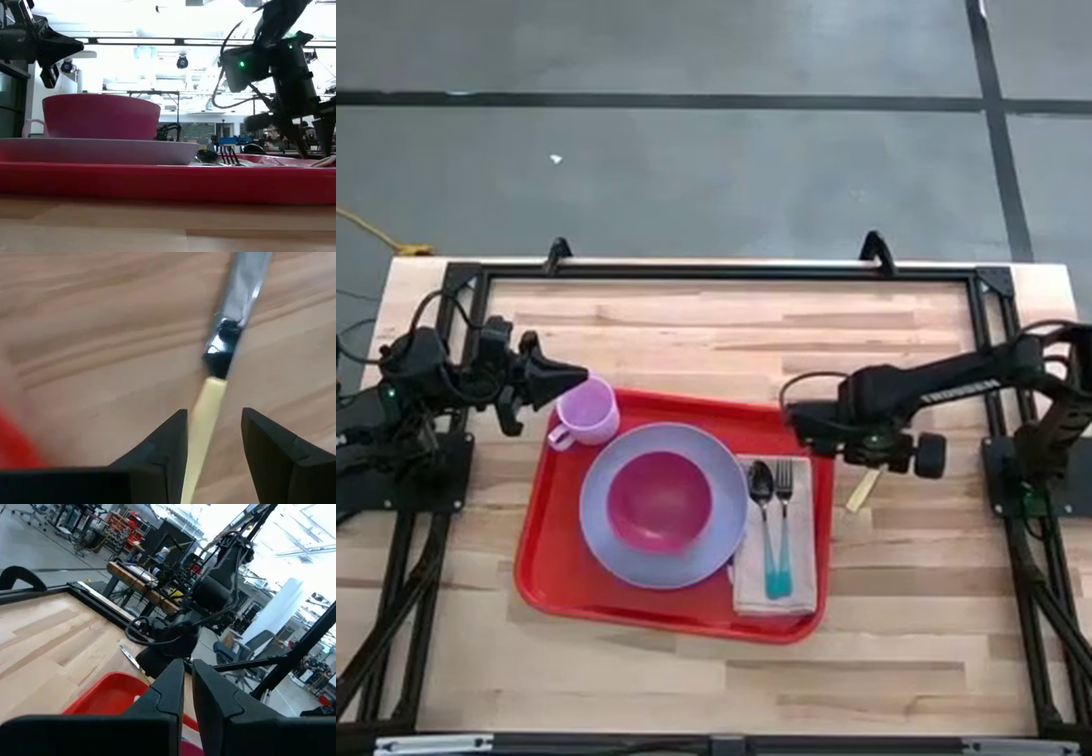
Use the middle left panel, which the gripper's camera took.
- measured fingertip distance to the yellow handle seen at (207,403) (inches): 0.4
